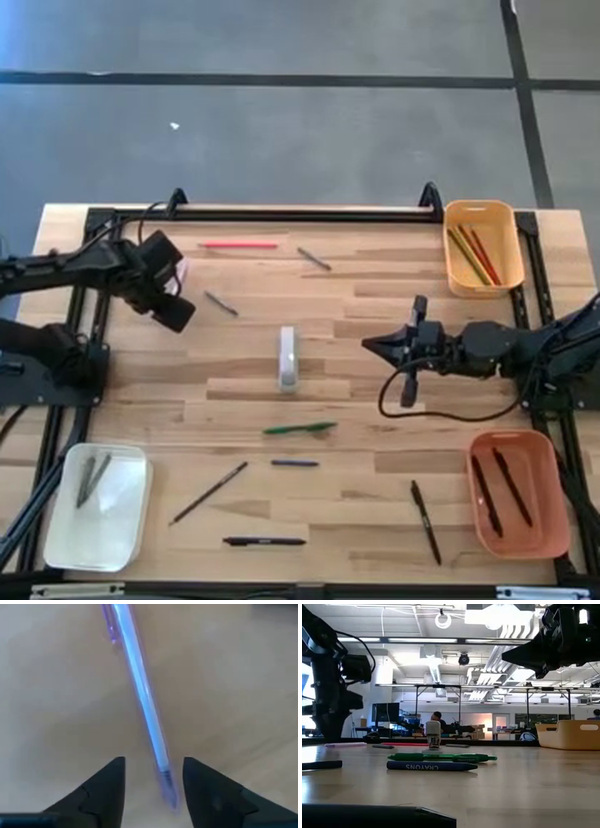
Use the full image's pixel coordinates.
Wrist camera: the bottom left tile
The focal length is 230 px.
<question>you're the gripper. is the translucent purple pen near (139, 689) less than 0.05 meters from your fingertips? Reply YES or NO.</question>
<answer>YES</answer>
